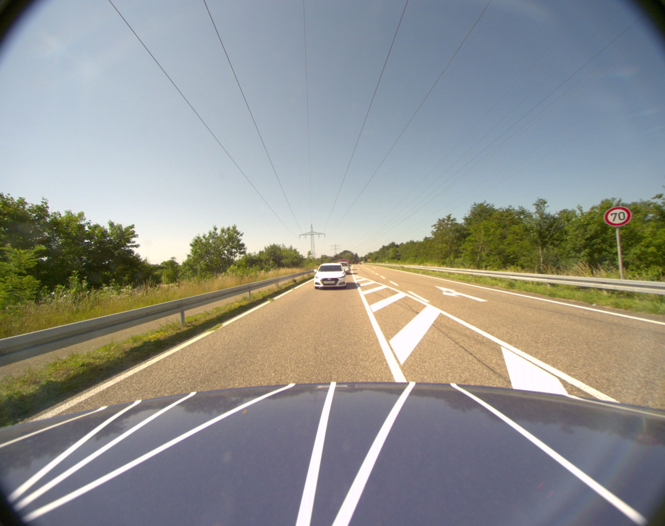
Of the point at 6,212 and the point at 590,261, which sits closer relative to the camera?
the point at 6,212

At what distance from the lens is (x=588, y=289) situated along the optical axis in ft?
24.4

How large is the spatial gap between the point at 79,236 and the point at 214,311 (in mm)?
12825

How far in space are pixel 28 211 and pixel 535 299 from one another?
83.4 feet

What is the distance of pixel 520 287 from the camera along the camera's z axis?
33.3 feet

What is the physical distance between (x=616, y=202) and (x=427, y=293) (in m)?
14.5

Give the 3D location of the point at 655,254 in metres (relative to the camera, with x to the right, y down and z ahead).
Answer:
(17.89, -0.60, 12.99)

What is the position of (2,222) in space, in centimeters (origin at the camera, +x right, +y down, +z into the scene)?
(-1600, -206, 1128)

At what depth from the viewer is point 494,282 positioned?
1225 centimetres

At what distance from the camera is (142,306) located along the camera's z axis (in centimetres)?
844

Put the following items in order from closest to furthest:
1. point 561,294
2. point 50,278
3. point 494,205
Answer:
point 561,294, point 50,278, point 494,205

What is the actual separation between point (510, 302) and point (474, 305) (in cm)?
167

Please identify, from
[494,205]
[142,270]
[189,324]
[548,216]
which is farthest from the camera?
[494,205]

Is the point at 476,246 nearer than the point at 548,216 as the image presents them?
No

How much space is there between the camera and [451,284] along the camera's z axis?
1427 centimetres

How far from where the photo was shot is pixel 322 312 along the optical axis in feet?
25.5

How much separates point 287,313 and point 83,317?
5.85 metres

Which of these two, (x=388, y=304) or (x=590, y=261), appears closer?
(x=388, y=304)

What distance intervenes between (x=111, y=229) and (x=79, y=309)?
12.0 m

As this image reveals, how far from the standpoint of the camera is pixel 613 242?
48.6 feet

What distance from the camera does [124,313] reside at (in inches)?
300

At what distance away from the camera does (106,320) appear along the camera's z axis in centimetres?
700

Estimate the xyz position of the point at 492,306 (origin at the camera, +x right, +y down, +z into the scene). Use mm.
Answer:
(5355, 1362, 7885)
